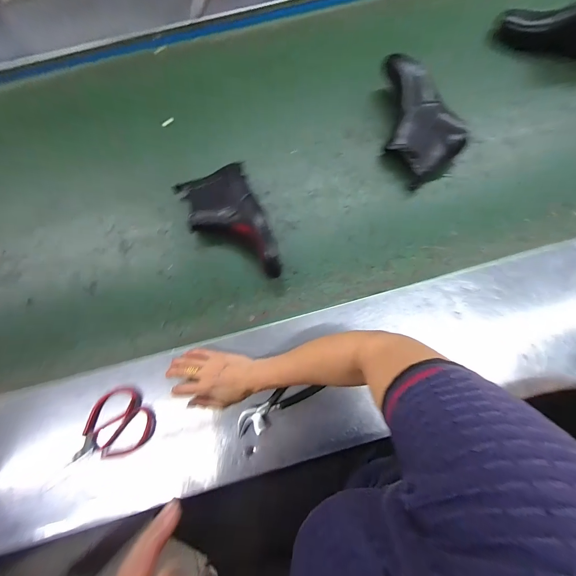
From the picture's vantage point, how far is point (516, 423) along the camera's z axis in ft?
0.50

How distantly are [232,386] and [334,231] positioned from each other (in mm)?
355

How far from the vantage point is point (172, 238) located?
603 mm

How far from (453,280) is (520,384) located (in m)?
0.20

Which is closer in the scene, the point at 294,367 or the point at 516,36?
the point at 294,367

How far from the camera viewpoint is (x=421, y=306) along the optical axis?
0.52m

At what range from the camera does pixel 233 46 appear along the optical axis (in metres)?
0.74

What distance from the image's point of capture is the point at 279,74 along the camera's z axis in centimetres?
80.2

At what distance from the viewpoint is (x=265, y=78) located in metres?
0.80

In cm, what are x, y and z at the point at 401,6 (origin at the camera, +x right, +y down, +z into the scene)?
(27.8, -68.9, 71.0)

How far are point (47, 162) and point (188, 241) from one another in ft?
2.25

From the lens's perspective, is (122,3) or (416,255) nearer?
(416,255)

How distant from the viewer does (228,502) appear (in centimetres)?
45.9

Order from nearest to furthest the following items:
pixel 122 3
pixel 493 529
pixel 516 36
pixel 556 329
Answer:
pixel 493 529
pixel 556 329
pixel 516 36
pixel 122 3

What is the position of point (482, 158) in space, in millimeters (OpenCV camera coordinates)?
(421, -282, 629)

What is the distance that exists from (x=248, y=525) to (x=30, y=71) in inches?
50.41

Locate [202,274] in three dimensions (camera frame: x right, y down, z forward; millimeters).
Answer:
(-173, -27, 587)

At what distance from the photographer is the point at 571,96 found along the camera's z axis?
68.6cm

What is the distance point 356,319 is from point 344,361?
168 mm

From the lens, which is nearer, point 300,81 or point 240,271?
point 240,271

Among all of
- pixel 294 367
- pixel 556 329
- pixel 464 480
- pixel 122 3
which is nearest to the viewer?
pixel 464 480

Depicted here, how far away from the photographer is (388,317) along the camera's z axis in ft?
1.69

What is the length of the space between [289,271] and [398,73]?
1.563 ft
